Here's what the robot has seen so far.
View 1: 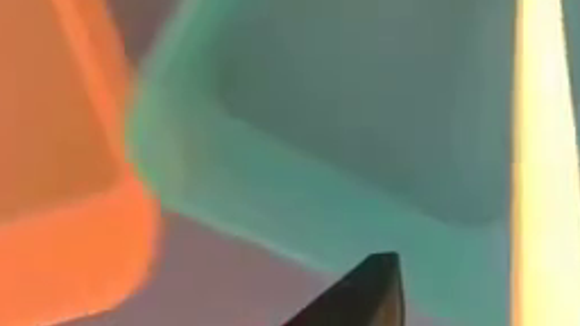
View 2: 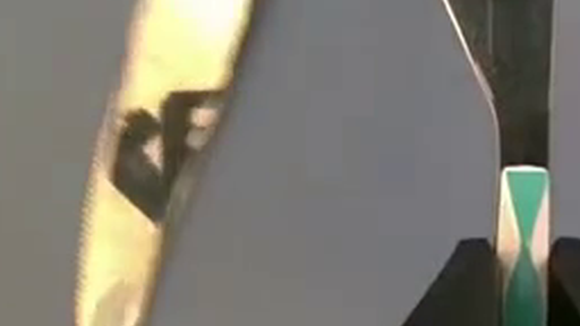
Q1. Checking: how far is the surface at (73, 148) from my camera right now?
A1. 15.7 cm.

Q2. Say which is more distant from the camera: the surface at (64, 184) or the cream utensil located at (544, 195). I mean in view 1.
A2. The surface at (64, 184).

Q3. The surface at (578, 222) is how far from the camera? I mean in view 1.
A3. 16.4 cm.

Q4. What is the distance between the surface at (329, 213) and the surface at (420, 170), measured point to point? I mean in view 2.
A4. 2.1 cm.

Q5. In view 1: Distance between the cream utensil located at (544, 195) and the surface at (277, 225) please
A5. 9.9 cm.

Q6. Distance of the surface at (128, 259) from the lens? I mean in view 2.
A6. 15.9 cm.

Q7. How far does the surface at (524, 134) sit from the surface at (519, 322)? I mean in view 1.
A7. 4.5 cm.

